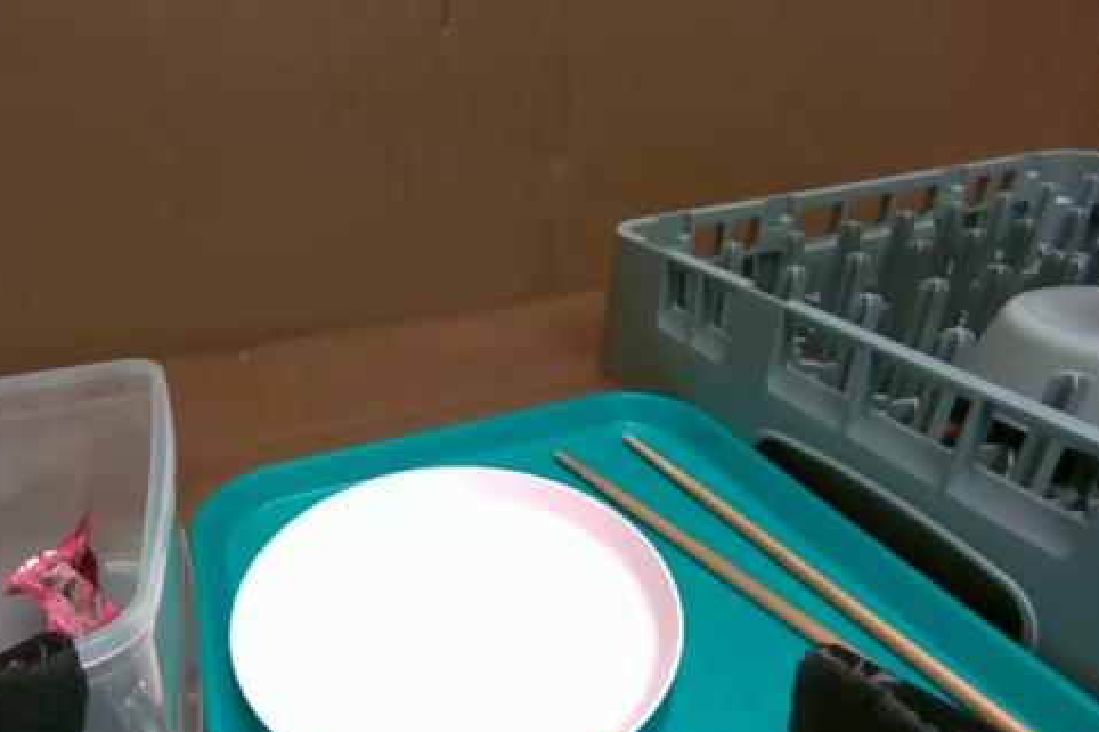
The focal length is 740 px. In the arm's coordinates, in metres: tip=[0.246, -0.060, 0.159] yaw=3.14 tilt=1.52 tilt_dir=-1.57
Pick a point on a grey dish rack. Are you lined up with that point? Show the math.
Grey dish rack: pixel (1049, 527)
Spot straight below the gripper: below the picture
Error right in the picture ≈ 0.229 m
Error up in the picture ≈ 0.155 m
Picture right, in the arm's axes = (cos(yaw), sin(yaw)) = (cos(3.14), sin(3.14)) = (-1.000, 0.002)
Picture up, in the arm's axes = (-sin(yaw), cos(yaw)) = (-0.002, -1.000)
Move = error right · picture right + error up · picture up = 0.229 · (-1.000, 0.002) + 0.155 · (-0.002, -1.000) = (-0.229, -0.155) m
Target = tip + move = (0.246, -0.060) + (-0.229, -0.155) = (0.017, -0.215) m
Distance to move = √((-0.229)² + (-0.155)²) = 0.277 m
Lined up (within 0.02 m)? 0.277 ≥ 0.02, so no
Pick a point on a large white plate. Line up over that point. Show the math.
Large white plate: pixel (457, 614)
Spot straight below the gripper: below the picture
Error right in the picture ≈ 0.003 m
Error up in the picture ≈ 0.174 m
Picture right, in the arm's axes = (cos(yaw), sin(yaw)) = (cos(3.14), sin(3.14)) = (-1.000, 0.002)
Picture up, in the arm's axes = (-sin(yaw), cos(yaw)) = (-0.002, -1.000)
Move = error right · picture right + error up · picture up = 0.003 · (-1.000, 0.002) + 0.174 · (-0.002, -1.000) = (-0.003, -0.174) m
Target = tip + move = (0.246, -0.060) + (-0.003, -0.174) = (0.243, -0.234) m
Distance to move = √((-0.003)² + (-0.174)²) = 0.174 m
Lined up to begin with (within 0.02 m)? 0.174 ≥ 0.02, so no
